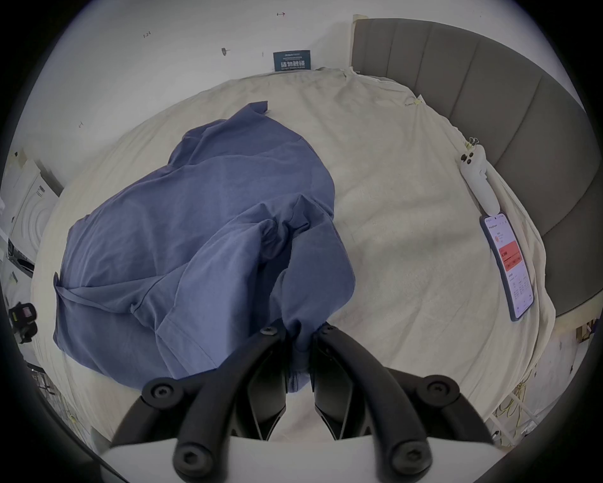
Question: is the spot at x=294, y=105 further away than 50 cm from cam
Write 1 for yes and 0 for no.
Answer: 0

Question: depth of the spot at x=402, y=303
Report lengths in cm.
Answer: around 14.1 cm

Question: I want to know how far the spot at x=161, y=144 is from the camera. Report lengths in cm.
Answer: around 30.1 cm

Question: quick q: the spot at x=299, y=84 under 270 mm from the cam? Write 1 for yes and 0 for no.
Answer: 0

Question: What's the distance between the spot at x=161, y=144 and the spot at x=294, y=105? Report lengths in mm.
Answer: around 325 mm

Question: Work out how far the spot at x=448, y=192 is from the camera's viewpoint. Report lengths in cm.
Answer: around 19.3 cm

